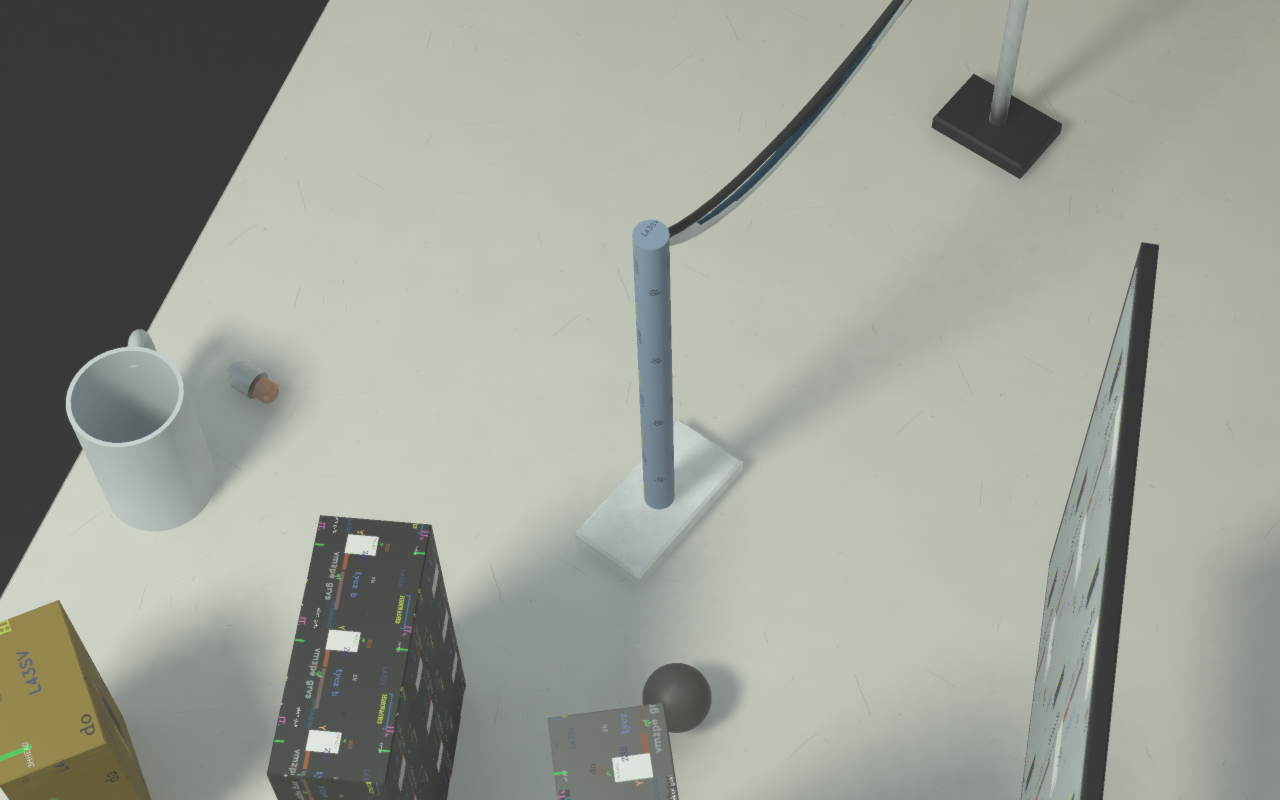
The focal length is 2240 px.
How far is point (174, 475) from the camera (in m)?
1.428
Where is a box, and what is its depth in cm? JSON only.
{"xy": [370, 670], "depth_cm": 118.5}
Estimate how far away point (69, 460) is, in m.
2.217
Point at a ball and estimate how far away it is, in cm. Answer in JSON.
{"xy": [679, 695], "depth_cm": 136.0}
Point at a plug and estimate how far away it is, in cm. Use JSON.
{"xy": [252, 381], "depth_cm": 151.0}
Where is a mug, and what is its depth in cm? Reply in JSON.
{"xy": [133, 409], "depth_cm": 147.3}
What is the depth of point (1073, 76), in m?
1.656
